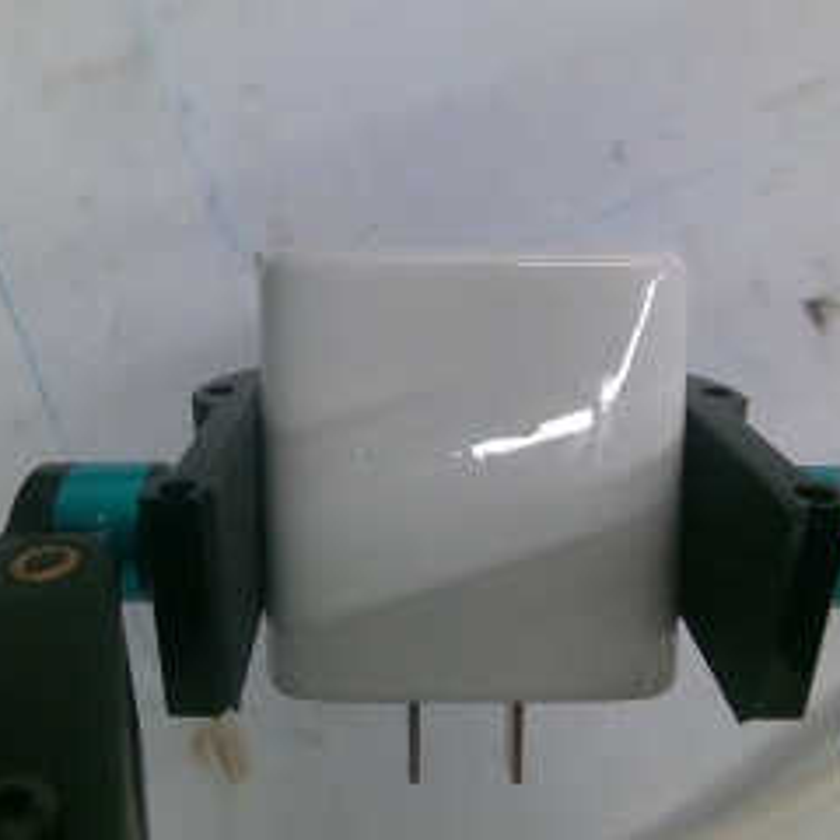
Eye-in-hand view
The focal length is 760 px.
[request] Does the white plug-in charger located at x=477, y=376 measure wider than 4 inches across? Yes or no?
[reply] No.
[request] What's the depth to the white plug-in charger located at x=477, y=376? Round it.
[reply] Depth: 9 centimetres.
